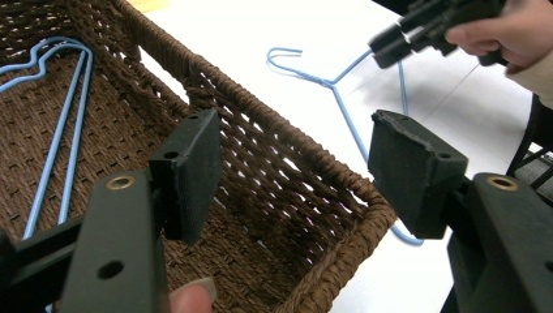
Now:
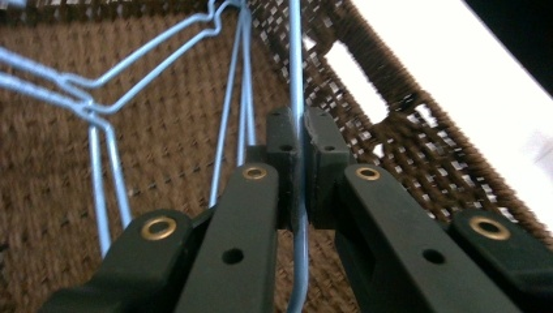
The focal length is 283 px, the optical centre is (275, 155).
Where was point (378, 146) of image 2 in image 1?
hidden
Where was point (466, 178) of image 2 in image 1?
[255, 125]
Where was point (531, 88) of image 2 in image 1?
hidden
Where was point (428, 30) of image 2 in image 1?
[307, 13]
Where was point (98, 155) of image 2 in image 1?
out of view
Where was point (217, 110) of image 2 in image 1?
[47, 150]
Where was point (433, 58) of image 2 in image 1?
[314, 35]
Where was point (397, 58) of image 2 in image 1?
[166, 34]
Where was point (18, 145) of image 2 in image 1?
out of view
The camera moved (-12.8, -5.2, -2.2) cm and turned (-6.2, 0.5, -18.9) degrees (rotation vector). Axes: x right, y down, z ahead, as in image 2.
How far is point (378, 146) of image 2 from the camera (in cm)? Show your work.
In image 1: hidden, so can't triangulate
Depth by eye ~ 22.5 cm
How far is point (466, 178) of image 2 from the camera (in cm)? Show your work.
In image 1: (255, 125)
Lens distortion: small
Corrected for the turn = (255, 125) rotated by (6.2, -0.5, 18.9) degrees = (268, 89)
Parallax in x = 268 - 466 = -198 px
Pixels from centre = 268 - 275 = -7 px
Depth = (focal length * move right - pixels from centre * move ahead) / parallax = (283 * (-12.8) - (-7) * (-2.2)) / (-198) = (-3622.4 - 15.4) / (-198) = -3637.8 / (-198) = 18.4 cm
